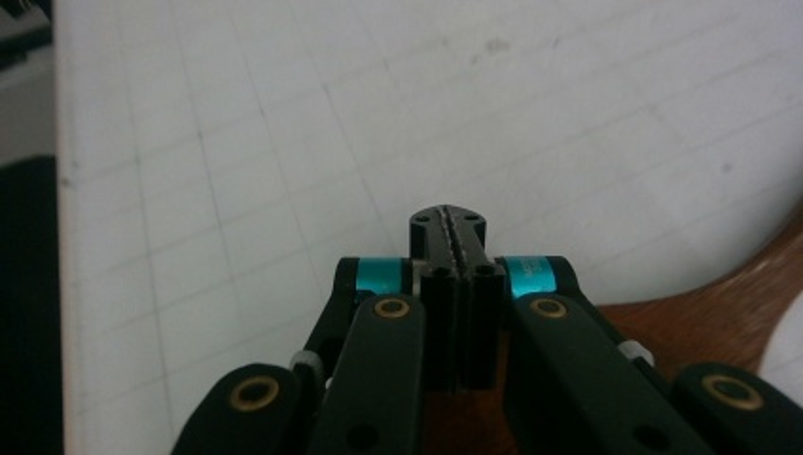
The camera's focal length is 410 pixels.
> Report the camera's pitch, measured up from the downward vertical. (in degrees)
25
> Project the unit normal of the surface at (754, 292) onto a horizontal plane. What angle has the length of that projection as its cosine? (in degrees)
87
